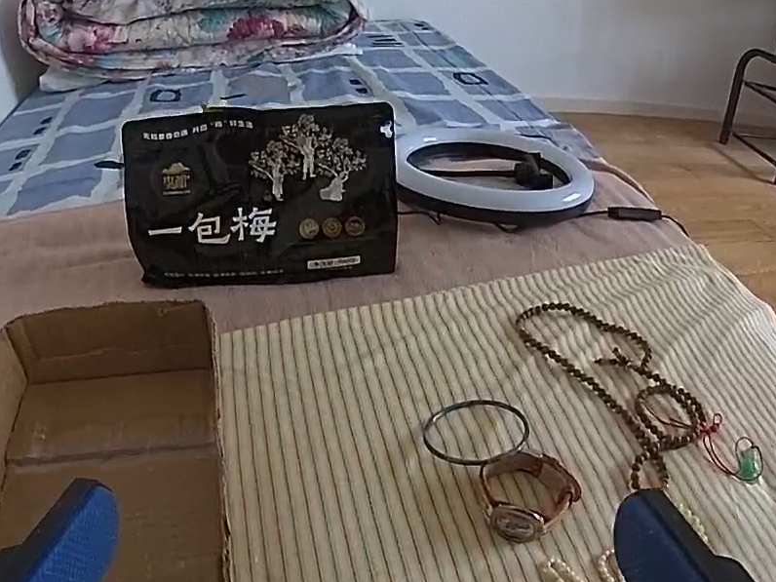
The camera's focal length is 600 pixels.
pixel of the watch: (x=528, y=498)
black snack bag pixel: (x=259, y=206)
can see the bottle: no
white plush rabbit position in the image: not found
